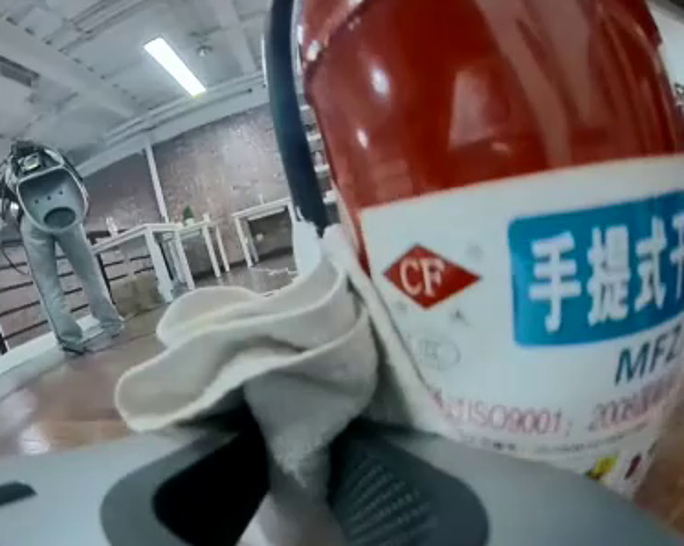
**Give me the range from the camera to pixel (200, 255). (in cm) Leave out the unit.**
385.1

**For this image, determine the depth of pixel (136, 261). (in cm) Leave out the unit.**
311.8

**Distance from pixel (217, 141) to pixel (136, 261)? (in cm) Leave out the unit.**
215.9

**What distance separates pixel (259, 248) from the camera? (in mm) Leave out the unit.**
4076

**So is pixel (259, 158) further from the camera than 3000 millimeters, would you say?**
yes

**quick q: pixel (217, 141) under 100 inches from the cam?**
no

